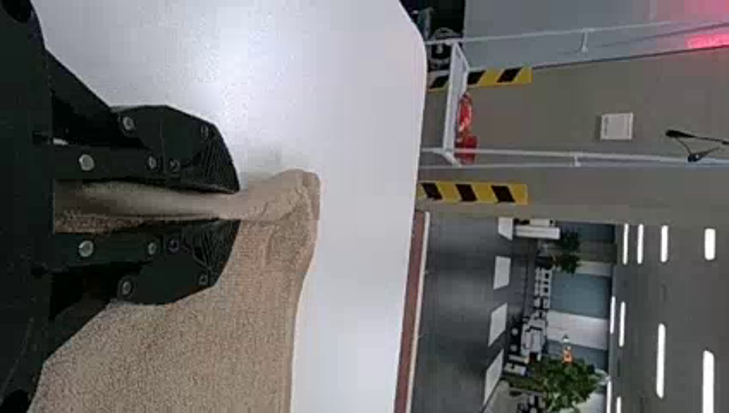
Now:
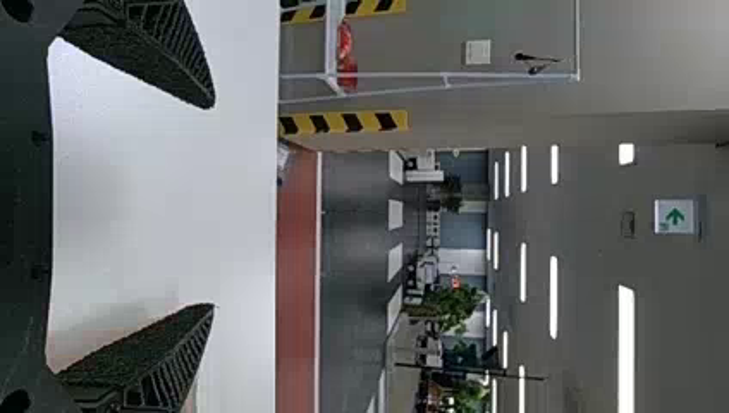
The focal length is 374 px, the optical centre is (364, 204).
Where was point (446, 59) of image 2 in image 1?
[576, 132]
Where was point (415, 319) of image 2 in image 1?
[516, 391]
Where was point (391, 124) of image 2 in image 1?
[508, 198]
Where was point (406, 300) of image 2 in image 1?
[507, 367]
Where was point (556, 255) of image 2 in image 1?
[711, 351]
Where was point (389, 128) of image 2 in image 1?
[506, 201]
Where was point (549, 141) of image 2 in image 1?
[704, 225]
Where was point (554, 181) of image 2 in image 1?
[709, 256]
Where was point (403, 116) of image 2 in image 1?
[522, 190]
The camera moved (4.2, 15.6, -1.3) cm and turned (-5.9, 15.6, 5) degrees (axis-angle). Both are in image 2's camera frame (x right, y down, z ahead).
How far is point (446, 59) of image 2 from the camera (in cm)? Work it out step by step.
Match in image 1: (576, 132)
Lens distortion: small
With the camera's turn undone = (576, 132) rotated by (5.9, -15.6, -5) degrees = (453, 88)
Disparity in y = 88 - 59 = 29 px
Pixels from centre = 88 - 204 = -116 px
Depth = (focal length * move down - pixels from centre * move ahead) / disparity = (374 * 15.6 - (-116) * (-1.3)) / 29 = (5834.4 - 150.8) / 29 = 5683.6 / 29 = 196.0 cm
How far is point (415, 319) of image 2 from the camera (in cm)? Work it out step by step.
Match in image 1: (516, 391)
Lens distortion: small
With the camera's turn undone = (516, 391) rotated by (5.9, -15.6, -5) degrees = (415, 326)
Disparity in y = 326 - 319 = 7 px, too small to triangulate
Depth: about 879.6 cm
